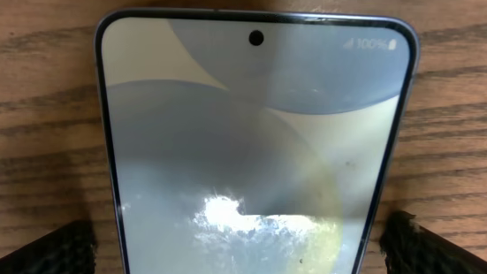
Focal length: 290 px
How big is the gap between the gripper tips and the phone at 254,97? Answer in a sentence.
Distance from the claw tips to the phone at 254,97 is estimated at 0.050 m.
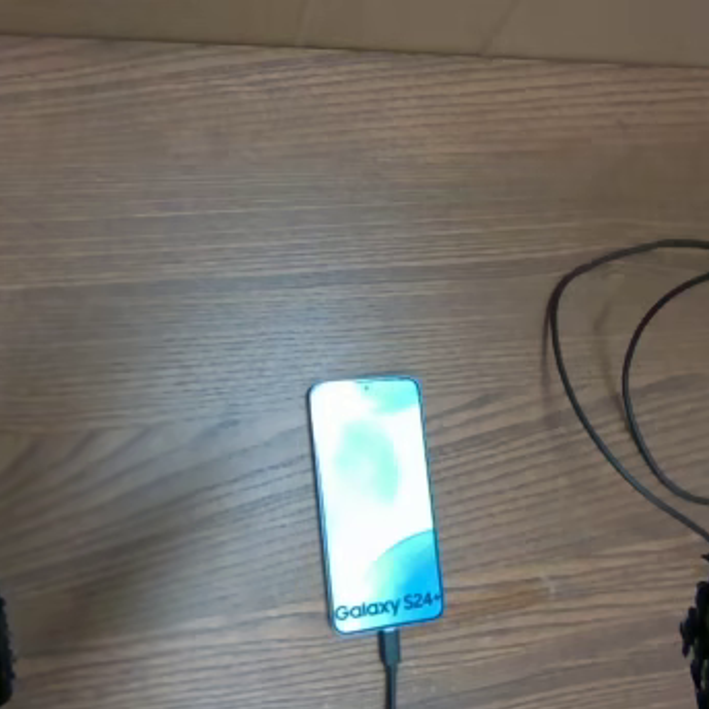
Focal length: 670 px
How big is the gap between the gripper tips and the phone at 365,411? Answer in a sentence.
Distance from the claw tips to the phone at 365,411 is estimated at 0.342 m.
